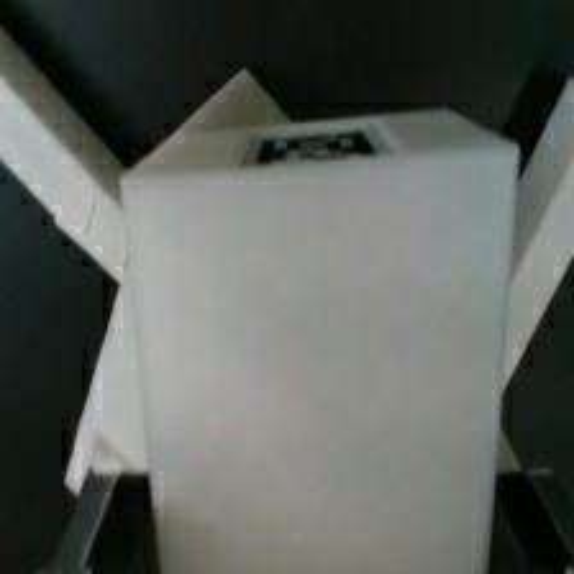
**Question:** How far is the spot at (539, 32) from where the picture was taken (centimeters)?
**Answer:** 20.5 centimeters

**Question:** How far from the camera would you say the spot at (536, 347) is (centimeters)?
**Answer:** 23.8 centimeters

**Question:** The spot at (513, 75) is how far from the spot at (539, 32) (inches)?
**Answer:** 0.7 inches

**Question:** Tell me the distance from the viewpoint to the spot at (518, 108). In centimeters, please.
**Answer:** 21.0 centimeters

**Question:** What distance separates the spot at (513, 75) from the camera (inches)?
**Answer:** 8.2 inches

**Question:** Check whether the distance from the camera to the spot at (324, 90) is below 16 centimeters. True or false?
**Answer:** false

